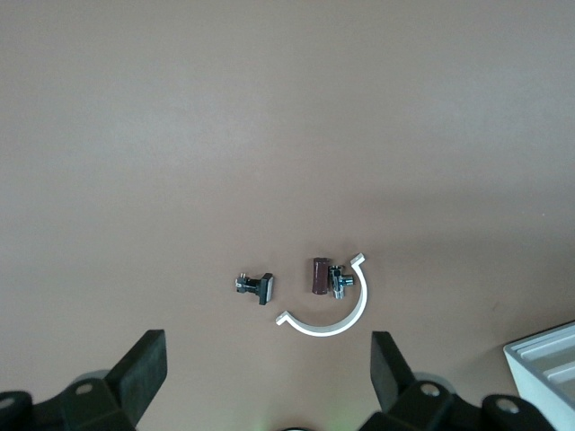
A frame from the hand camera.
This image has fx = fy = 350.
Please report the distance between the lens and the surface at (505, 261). 25 inches
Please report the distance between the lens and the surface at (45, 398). 27 inches
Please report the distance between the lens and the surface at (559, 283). 25 inches
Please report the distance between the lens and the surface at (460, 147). 23 inches
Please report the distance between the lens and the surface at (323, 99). 23 inches
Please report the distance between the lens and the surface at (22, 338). 27 inches
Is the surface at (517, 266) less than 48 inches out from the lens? yes
